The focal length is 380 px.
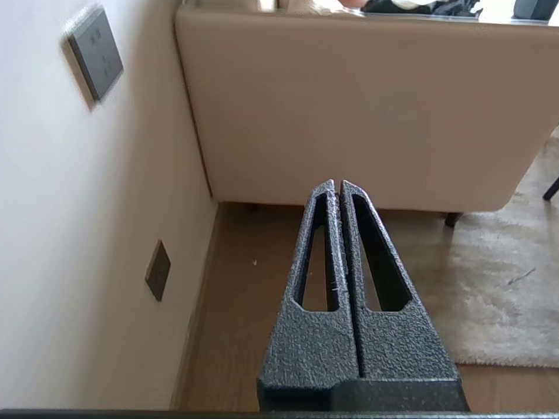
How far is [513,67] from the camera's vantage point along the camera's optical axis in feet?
2.417

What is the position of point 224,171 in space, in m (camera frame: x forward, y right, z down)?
(1.008, -0.143, -0.098)

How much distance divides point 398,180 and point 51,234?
0.806 metres

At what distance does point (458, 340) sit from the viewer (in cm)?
97.0

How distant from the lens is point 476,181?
977 mm

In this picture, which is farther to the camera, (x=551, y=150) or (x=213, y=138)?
(x=551, y=150)

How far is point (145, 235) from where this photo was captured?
2.128 ft

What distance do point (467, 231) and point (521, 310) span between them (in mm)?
286

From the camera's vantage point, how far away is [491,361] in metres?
0.932

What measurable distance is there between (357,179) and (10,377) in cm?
81.5

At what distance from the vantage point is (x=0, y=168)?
0.335 metres

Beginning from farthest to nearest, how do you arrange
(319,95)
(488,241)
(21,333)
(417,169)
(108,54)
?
(488,241) > (417,169) > (319,95) > (108,54) > (21,333)

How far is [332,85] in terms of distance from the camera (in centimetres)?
80.0

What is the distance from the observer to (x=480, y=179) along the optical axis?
969 millimetres

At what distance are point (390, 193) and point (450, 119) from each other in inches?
10.39

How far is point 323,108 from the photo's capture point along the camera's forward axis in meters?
0.844

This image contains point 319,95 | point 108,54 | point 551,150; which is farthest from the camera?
point 551,150

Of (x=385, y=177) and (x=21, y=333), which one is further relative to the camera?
(x=385, y=177)

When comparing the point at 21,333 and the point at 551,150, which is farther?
the point at 551,150

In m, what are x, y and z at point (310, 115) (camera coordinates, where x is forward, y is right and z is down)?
(0.857, 0.070, -0.209)

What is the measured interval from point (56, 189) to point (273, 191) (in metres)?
0.682

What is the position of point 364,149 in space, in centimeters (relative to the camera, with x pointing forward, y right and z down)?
(91.9, 20.7, -14.4)

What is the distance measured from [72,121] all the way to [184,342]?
625 millimetres
